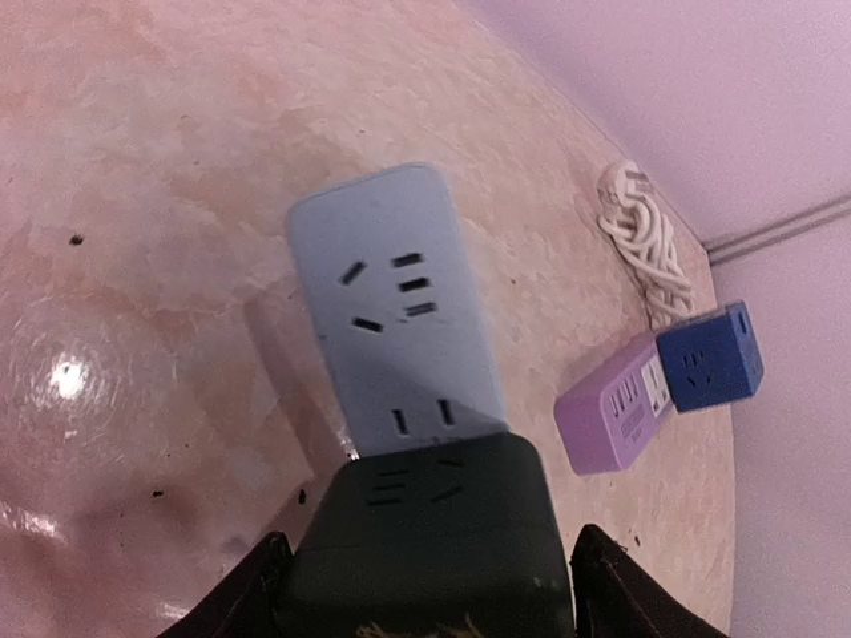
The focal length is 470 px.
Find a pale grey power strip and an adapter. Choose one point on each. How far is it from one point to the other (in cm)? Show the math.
Pale grey power strip: at (376, 245), depth ≈ 11.5 cm
Adapter: at (613, 411), depth ≈ 23.9 cm
Offset in the image plane ≈ 13.3 cm
Depth offset = 23.9 - 11.5 = 12.4 cm
Straight-line distance = √(offset in the image plane² + depth offset²) = √(13.3² + 12.4²) = 18.2 cm
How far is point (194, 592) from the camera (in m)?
0.119
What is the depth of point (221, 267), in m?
0.157
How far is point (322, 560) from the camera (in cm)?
8.1
